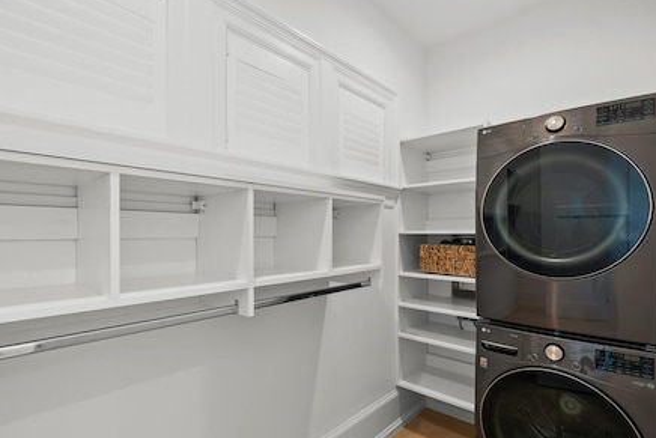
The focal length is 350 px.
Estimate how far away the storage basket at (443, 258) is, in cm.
223.7
